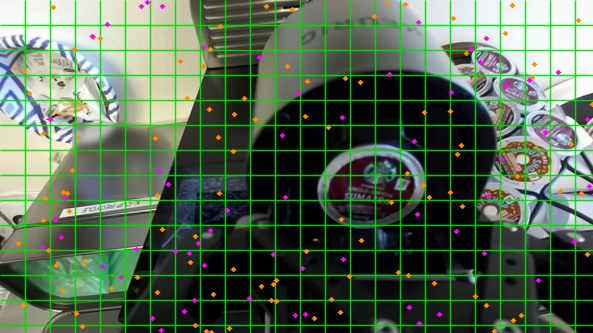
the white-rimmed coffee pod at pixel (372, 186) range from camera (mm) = 158
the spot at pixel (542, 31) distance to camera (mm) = 417
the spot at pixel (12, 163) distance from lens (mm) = 539
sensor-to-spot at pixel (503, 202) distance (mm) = 271
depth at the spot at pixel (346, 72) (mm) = 129
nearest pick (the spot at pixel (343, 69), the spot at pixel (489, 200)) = spot at pixel (343, 69)
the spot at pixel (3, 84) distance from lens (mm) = 418
